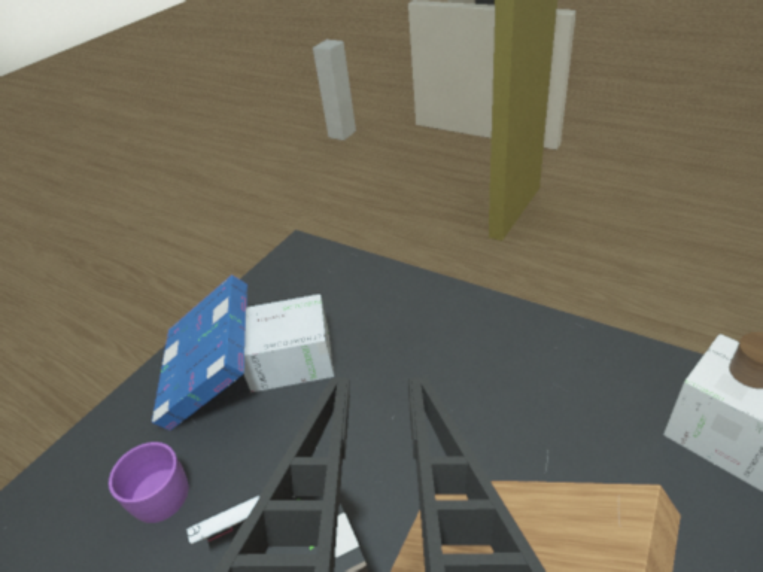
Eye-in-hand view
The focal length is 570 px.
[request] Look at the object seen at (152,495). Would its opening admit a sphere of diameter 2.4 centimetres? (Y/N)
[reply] Y
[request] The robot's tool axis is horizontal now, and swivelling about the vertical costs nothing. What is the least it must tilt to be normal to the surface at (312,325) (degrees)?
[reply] 90
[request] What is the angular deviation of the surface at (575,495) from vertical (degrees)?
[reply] 56
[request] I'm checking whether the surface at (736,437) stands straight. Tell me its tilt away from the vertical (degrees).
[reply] 0
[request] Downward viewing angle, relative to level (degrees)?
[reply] 41
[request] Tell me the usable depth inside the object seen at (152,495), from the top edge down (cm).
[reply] 2.7
